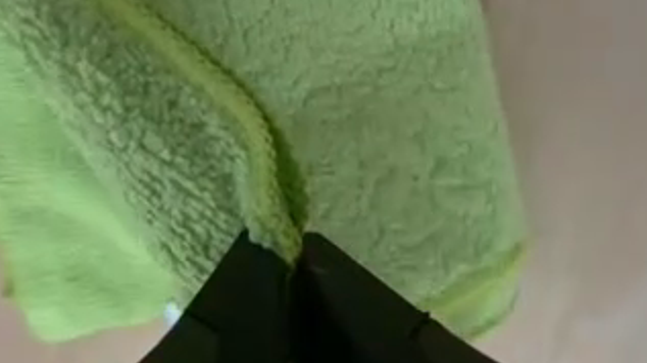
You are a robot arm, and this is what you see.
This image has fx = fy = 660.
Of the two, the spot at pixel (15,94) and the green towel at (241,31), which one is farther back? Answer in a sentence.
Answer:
The spot at pixel (15,94) lies farther out.
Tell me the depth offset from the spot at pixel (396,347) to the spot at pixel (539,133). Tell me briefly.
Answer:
Just about 4.2 inches.
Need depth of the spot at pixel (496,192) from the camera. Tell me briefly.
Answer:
7.0 inches from the camera.
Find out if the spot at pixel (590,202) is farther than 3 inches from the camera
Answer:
yes
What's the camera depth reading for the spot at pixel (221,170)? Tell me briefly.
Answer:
Around 4.9 inches.
